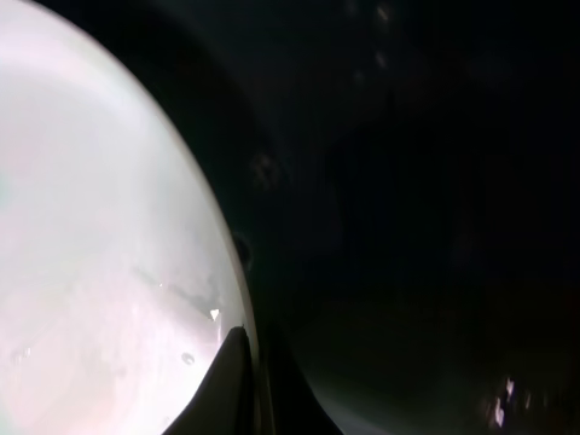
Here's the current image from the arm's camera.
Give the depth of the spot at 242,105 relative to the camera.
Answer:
3.6 in
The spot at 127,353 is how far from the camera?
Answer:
4.1 in
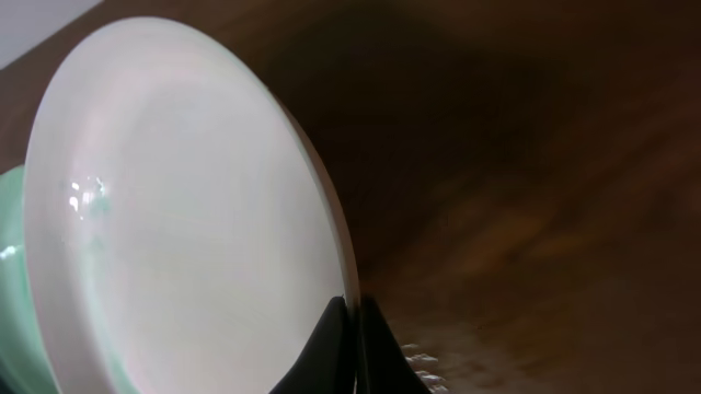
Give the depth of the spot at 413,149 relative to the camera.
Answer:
8.5 in
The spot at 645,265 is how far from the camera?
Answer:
6.5 in
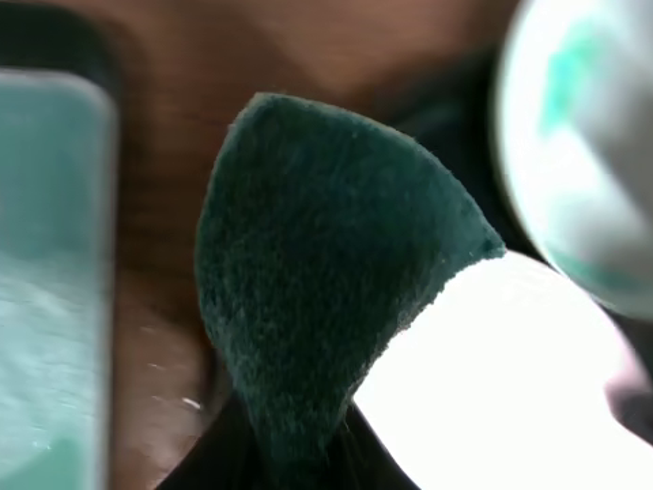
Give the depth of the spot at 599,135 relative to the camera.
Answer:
8.9 in
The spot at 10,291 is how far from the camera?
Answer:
6.0 in
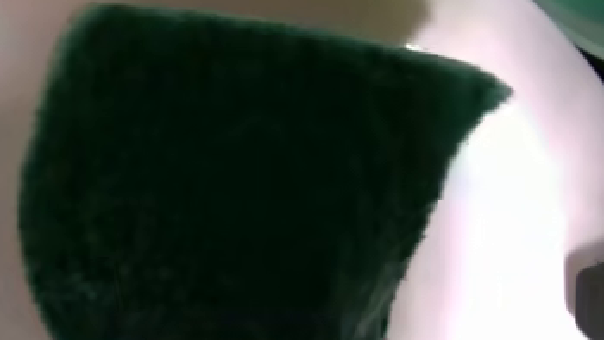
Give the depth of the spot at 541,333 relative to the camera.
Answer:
4.9 in
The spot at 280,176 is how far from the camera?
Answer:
2.9 in
